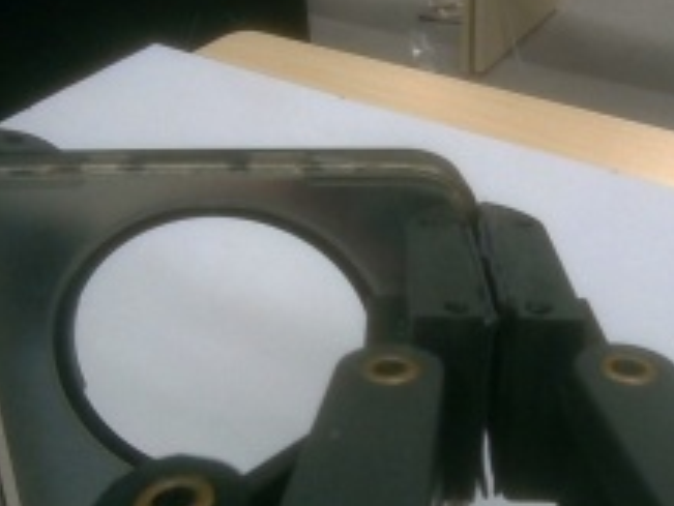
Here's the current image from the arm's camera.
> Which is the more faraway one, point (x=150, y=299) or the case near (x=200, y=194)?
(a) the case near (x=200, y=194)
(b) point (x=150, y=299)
(b)
